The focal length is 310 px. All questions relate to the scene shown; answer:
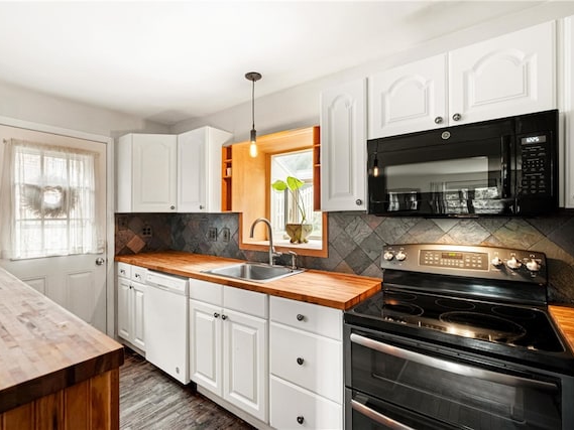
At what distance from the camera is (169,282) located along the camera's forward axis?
2313 mm

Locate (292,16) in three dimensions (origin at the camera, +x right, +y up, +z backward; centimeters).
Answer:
(3, 106, -163)

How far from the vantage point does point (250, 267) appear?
2.59 m

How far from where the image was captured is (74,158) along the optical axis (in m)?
2.76

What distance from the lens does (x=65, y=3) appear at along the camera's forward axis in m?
1.50

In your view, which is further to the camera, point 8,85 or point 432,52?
point 8,85

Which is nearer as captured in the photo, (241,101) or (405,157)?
(405,157)

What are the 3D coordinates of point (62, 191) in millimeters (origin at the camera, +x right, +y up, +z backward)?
(-1987, 204, -2665)

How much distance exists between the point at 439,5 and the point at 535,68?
593mm

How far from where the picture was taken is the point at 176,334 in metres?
2.27

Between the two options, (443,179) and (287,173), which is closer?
(443,179)

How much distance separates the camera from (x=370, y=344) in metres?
1.38

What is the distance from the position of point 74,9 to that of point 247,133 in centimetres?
148

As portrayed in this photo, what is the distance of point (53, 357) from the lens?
2.33 ft

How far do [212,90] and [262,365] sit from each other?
2.15m

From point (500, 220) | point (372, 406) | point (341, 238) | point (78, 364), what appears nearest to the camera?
point (78, 364)

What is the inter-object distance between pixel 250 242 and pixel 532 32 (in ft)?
7.33

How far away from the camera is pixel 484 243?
1.69m

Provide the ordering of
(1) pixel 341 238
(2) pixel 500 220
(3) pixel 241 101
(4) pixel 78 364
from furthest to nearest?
(3) pixel 241 101
(1) pixel 341 238
(2) pixel 500 220
(4) pixel 78 364

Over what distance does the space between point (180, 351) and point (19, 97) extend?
247 cm

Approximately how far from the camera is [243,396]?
1.88 meters

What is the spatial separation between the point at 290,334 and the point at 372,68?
70.9 inches

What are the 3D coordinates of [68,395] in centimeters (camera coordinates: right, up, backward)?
(-51, -42, -70)
